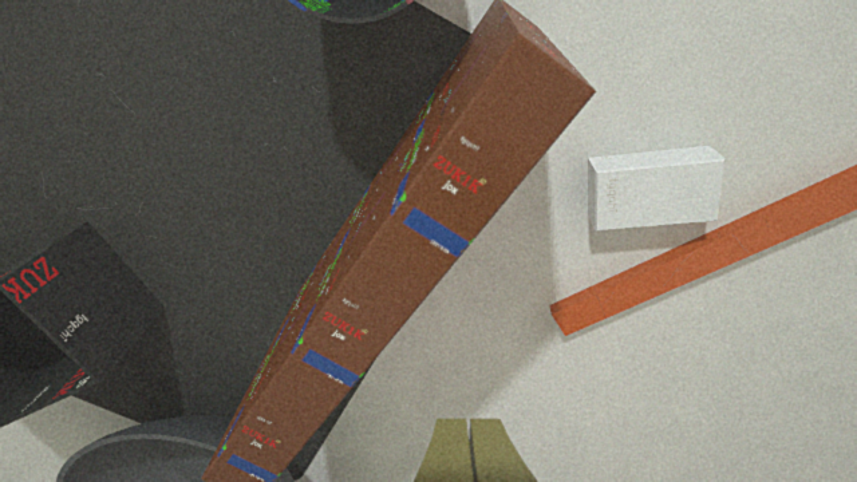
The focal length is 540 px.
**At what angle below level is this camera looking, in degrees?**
62°

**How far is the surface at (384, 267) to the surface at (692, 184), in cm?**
15.1 centimeters

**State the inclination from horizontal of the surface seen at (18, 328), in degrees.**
1°

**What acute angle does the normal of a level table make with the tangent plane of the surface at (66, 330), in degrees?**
0°

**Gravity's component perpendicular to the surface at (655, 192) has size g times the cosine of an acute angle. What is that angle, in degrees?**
0°

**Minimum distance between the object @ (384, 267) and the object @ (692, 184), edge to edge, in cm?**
5.2 centimeters

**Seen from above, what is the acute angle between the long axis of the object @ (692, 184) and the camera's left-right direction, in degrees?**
8°

